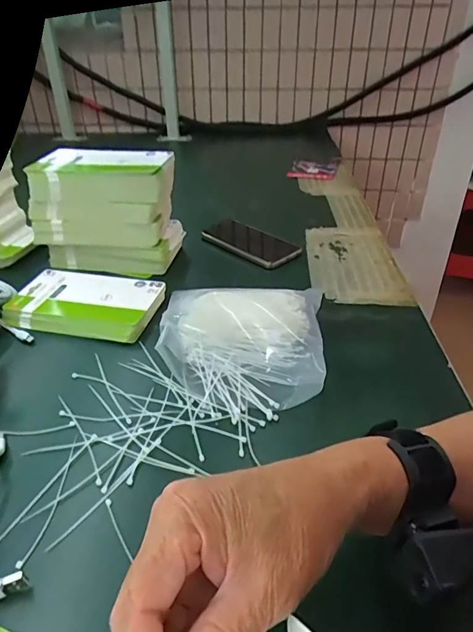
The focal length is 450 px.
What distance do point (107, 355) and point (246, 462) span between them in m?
0.204

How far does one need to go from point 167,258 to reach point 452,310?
4.861 feet

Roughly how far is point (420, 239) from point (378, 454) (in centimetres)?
139.2

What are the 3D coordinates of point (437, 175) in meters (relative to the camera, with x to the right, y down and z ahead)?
(0.600, -0.417, 1.343)

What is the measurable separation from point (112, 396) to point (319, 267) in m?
0.351

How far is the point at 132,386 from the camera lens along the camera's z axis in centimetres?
45.2

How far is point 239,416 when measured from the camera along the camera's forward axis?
414 millimetres

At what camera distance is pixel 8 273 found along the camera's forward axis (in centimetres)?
64.5

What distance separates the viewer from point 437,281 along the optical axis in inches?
66.23

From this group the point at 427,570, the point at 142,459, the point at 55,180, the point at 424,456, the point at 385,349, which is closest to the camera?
the point at 427,570

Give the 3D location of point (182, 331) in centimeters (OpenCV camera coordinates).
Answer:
(-5.9, 1.7, 48.8)

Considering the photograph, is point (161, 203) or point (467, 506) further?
point (161, 203)

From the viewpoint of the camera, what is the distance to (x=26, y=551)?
32.1 cm

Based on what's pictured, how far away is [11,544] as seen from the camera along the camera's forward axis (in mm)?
326

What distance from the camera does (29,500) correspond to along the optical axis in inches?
14.11

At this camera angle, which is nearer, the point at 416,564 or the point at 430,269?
the point at 416,564

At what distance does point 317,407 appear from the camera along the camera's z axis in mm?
419

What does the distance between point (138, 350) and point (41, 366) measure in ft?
0.340

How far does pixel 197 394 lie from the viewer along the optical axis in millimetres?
438

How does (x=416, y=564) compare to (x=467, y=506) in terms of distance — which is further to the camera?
(x=467, y=506)

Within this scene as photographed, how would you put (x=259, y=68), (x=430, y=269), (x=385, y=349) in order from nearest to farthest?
(x=385, y=349) < (x=259, y=68) < (x=430, y=269)

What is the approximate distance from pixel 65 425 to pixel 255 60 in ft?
3.289

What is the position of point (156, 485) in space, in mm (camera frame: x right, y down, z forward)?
(-65, 136, 364)
